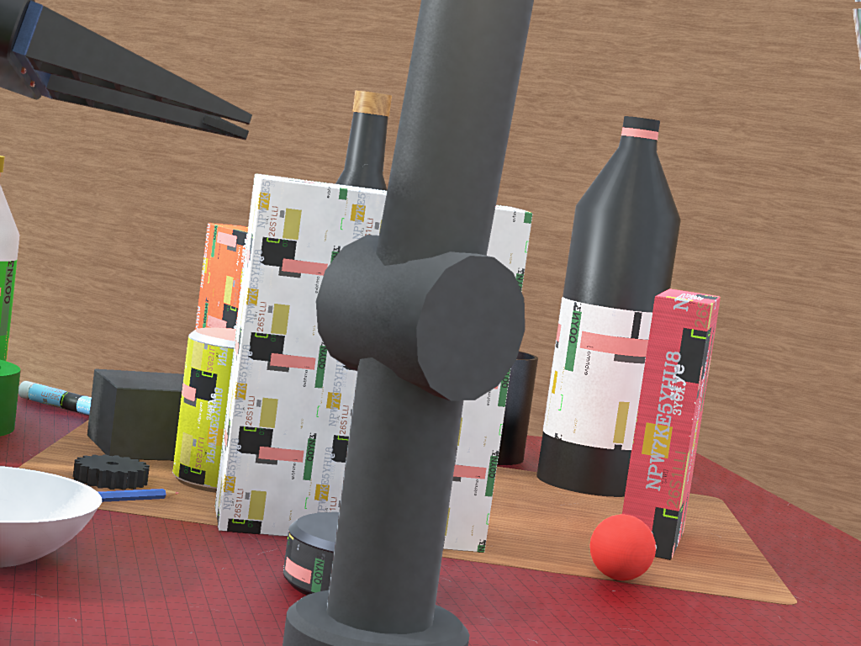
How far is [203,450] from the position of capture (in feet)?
3.459

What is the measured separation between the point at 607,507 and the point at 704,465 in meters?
0.271

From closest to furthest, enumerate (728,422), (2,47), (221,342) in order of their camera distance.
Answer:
(2,47)
(221,342)
(728,422)

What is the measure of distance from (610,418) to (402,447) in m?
0.555

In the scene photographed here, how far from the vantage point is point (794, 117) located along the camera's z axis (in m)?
4.206

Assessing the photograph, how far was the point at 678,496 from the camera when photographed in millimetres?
1037

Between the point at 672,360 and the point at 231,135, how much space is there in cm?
43.1

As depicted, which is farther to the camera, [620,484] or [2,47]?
[620,484]

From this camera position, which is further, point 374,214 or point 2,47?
point 374,214

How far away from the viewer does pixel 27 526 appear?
0.798 metres

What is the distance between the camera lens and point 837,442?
4173mm

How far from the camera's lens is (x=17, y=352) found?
5755mm

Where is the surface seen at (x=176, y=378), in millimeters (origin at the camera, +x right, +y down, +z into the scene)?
(-202, 45, 1184)

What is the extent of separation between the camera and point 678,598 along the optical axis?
0.951 m

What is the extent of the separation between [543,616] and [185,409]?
1.077ft

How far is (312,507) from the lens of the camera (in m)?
0.969

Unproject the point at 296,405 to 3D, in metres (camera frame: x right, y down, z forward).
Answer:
(-0.087, 0.053, 0.958)
